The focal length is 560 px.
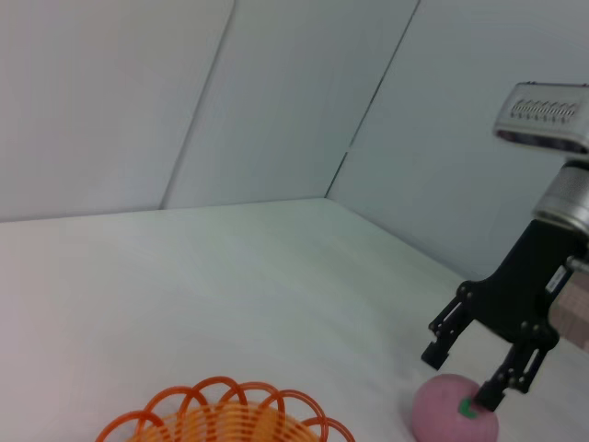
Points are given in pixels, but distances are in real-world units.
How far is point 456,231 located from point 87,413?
2.198ft

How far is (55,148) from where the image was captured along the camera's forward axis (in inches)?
18.78

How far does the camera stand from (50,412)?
0.320 m

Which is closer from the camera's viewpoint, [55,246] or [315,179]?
[55,246]

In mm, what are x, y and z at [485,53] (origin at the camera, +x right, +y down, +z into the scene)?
(284, -245, 816)

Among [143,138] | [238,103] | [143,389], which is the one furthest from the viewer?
[238,103]

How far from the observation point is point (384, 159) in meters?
0.910

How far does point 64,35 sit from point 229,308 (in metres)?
0.258

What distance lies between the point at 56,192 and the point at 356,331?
0.312 meters

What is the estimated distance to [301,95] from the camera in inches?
28.62

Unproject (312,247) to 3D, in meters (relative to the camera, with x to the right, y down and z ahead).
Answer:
(0.031, 0.031, 0.721)

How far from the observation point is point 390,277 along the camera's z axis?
0.737 meters

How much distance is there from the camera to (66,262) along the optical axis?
0.461m

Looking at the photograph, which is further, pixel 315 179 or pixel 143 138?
pixel 315 179

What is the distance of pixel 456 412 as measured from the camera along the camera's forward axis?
415mm

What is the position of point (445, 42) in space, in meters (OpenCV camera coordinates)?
(0.234, -0.268, 0.839)

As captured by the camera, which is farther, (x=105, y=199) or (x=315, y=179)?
(x=315, y=179)

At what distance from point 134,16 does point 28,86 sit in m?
0.104

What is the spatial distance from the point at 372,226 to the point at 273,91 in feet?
1.092

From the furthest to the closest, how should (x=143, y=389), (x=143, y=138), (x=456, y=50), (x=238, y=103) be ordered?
(x=456, y=50) > (x=238, y=103) > (x=143, y=138) > (x=143, y=389)

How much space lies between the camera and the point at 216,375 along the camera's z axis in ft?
1.344

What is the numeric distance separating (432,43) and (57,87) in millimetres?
588

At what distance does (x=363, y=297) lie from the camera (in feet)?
2.105
